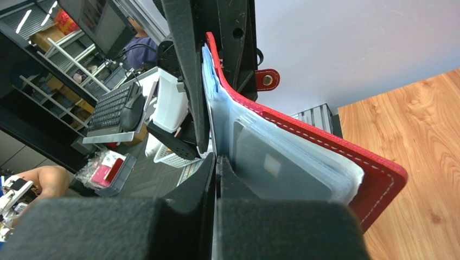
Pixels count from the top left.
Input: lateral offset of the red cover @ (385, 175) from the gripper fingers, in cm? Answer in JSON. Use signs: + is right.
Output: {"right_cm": 6.5}
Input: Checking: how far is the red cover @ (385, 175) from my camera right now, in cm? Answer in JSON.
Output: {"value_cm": 8.6}
